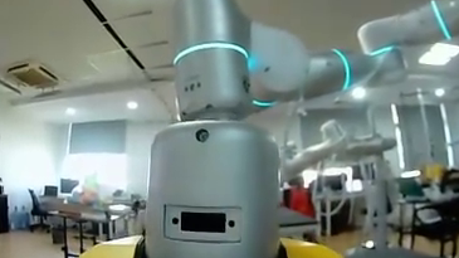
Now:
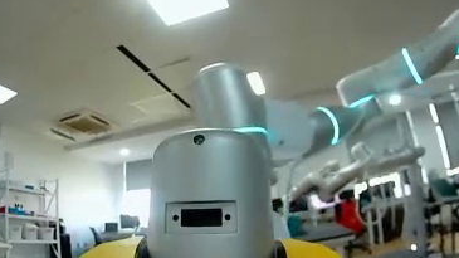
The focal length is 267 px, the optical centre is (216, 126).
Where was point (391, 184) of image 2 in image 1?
[344, 177]
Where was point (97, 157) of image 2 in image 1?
[42, 115]
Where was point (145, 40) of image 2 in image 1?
out of view
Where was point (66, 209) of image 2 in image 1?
[5, 168]
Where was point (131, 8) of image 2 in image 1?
out of view
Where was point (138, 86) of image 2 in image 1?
[93, 38]
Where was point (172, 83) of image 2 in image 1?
[128, 38]
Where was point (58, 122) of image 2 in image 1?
[6, 72]
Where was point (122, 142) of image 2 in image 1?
[69, 101]
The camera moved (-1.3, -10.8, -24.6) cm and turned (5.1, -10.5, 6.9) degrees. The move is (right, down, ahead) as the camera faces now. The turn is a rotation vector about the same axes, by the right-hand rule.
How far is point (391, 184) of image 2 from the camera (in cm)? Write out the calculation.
In image 1: (344, 177)
Lens distortion: too large to triangulate
Estimated depth ≈ 390.4 cm
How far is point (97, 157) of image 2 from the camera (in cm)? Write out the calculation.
In image 1: (42, 115)
Lens distortion: too large to triangulate
Estimated depth ≈ 556.0 cm
